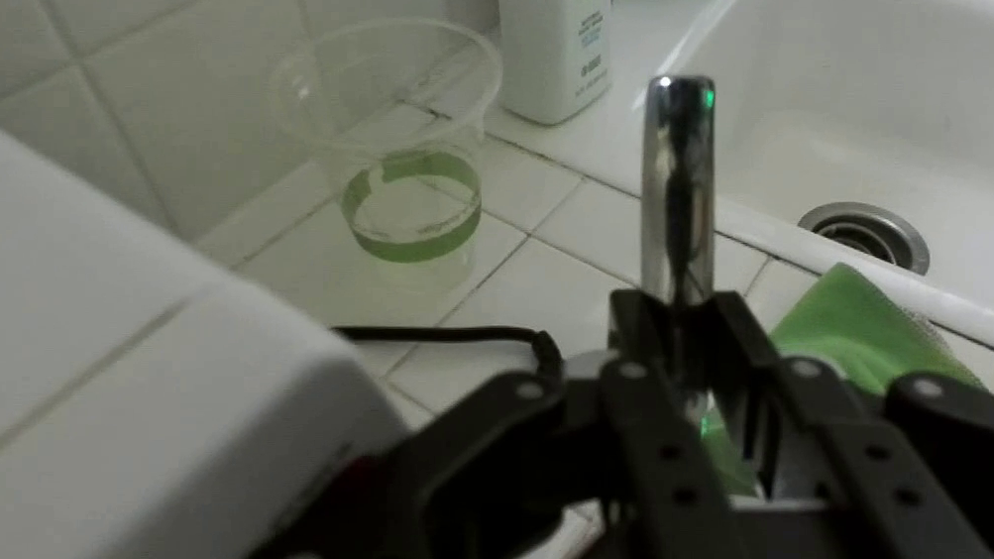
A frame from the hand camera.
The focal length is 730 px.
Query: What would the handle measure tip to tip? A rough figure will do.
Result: 52 millimetres
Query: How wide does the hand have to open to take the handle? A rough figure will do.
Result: 16 millimetres
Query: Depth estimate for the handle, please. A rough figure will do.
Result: 163 millimetres
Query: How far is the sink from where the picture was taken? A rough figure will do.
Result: 657 millimetres
